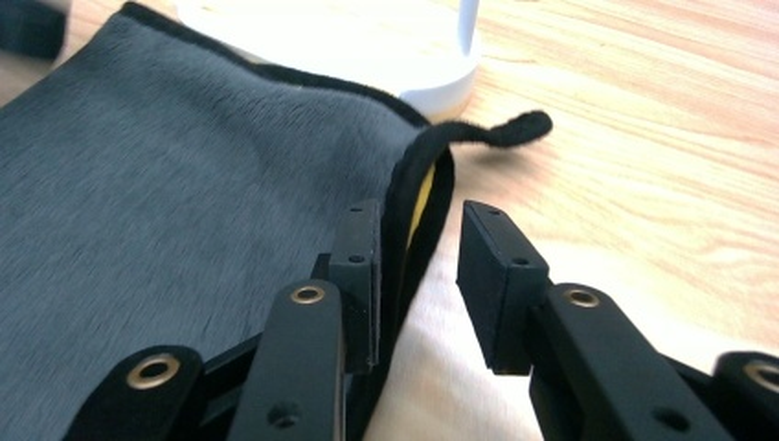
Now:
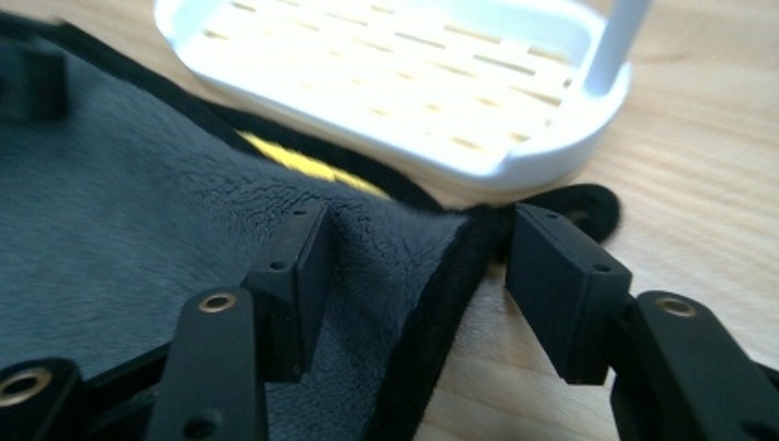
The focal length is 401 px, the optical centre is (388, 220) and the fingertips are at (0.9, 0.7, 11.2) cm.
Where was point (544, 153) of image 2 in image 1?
[435, 89]
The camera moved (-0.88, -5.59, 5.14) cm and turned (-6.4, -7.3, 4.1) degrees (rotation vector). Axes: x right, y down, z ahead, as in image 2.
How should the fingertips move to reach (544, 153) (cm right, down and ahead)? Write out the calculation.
Match in image 1: (435, 89)
Lens distortion: small
Corrected for the turn = (435, 89) rotated by (6.4, 7.3, -4.1) degrees = (479, 28)
Disparity in y = 28 - 153 = -125 px
Pixels from centre = 28 - 220 = -192 px
Depth = (focal length * move down - pixels from centre * move ahead) / disparity = (401 * (-5.59) - (-192) * 5.14) / (-125) = (-2241.59 - (-986.88)) / (-125) = -1254.71 / (-125) = 10.0 cm
Right of the camera = (x - centre x) * depth / focal length = (544 - 388) * 10.0 / 401 = 3.9 cm
Down from the camera = (y - centre y) * depth / focal length = (153 - 220) * 10.0 / 401 = -1.7 cm
Offset = (right, down, depth) - fingertips = (3.9, -1.7, 10.0) - (0.9, 0.7, 11.2) = (3.0, -2.4, -1.2) cm
Would the fingertips close on that exact spot? no
